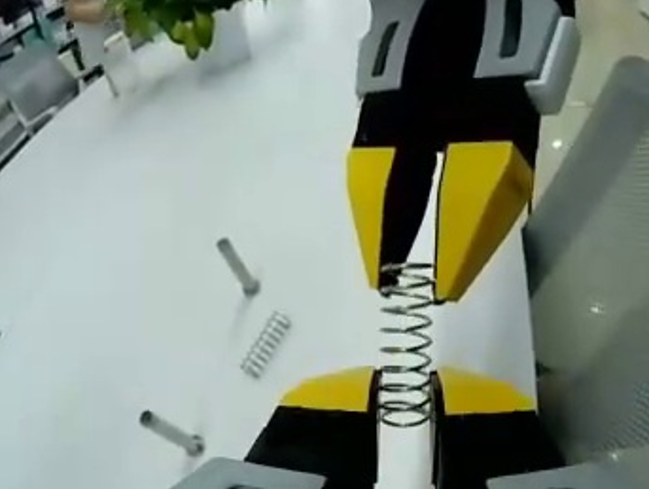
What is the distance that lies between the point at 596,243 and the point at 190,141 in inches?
21.18

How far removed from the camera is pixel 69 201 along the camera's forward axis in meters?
0.559

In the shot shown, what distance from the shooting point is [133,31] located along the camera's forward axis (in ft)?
2.286

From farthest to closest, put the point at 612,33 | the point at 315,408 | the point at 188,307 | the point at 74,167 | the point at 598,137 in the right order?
the point at 612,33
the point at 74,167
the point at 188,307
the point at 598,137
the point at 315,408

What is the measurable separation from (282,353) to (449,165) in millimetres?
219

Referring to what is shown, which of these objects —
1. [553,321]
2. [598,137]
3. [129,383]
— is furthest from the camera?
[129,383]

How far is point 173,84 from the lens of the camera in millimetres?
800

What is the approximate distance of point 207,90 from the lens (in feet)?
2.312

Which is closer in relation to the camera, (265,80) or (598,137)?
(598,137)

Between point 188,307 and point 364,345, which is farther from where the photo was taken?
point 188,307

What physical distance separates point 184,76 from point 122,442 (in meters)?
0.770

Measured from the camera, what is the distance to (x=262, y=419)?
0.847 ft

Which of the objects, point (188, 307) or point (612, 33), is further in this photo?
point (612, 33)

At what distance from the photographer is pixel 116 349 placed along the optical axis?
33.2cm

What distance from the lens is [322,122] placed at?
501mm

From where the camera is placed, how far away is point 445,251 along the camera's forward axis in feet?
0.354

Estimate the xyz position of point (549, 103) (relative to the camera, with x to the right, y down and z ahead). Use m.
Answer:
(0.066, -0.041, 0.100)

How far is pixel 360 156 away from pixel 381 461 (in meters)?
0.184

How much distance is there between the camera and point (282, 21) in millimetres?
940

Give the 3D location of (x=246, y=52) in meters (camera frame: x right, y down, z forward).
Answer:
(-0.180, -0.394, 0.772)

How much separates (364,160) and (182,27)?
67.9 cm

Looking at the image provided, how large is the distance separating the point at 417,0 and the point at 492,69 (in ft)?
0.169

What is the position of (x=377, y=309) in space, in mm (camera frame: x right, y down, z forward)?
(38, 49, 294)
